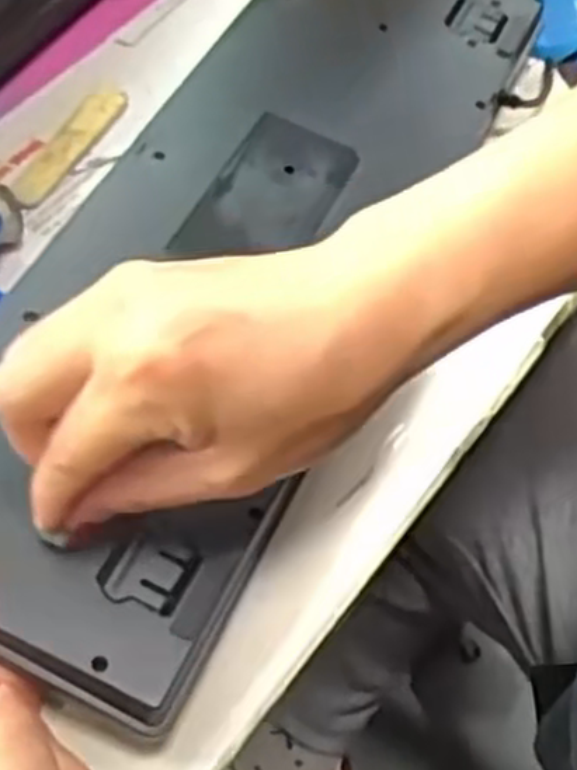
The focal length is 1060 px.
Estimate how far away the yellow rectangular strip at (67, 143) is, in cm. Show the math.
Endpoints: (121, 91), (15, 204)
Actual span ≈ 8.0 cm
Span in pixels = √((121 − 15)² + (204 − 91)²) = 155 px
Depth = focal length × actual span ÷ span in pixels = 1060 × 8.0 ÷ 155 = 54.7 cm
